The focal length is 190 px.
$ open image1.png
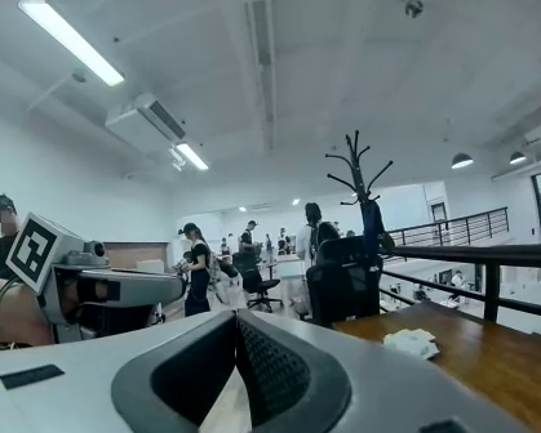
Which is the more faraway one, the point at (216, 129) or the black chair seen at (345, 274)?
point at (216, 129)
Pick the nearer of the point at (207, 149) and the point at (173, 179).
point at (207, 149)
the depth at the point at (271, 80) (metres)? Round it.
2.5
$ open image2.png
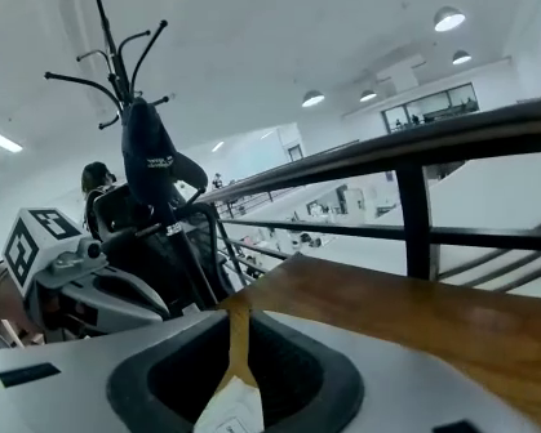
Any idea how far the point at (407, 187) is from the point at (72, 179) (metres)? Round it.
4.9
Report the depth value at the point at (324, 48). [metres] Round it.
3.5
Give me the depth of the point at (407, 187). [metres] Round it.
0.4
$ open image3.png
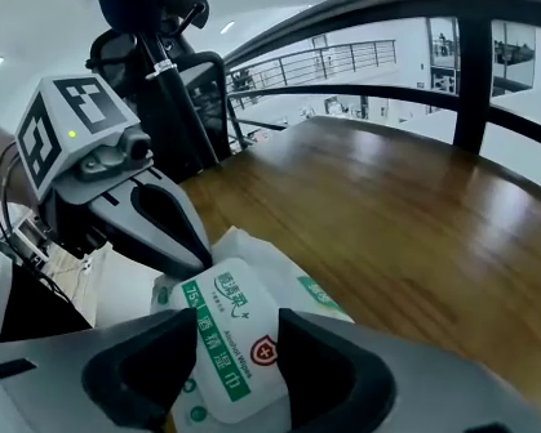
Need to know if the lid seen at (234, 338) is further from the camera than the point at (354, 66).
no
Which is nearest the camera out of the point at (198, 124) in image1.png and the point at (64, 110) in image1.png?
point at (64, 110) in image1.png
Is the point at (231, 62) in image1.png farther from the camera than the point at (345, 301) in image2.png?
yes
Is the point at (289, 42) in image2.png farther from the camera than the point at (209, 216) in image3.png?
yes
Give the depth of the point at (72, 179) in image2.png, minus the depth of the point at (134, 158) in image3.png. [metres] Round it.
2.5
